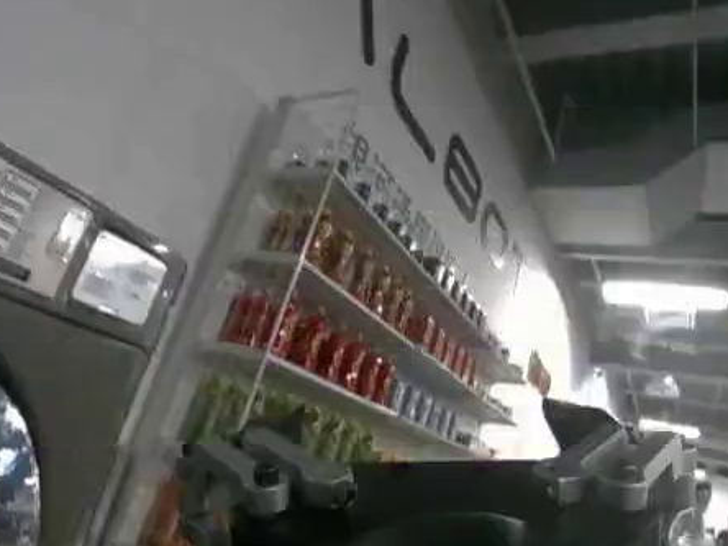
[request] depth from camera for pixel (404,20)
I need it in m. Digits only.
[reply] 2.87
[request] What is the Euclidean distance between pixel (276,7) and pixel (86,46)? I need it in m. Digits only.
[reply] 0.82
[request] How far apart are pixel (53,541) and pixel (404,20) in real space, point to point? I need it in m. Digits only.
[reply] 2.85
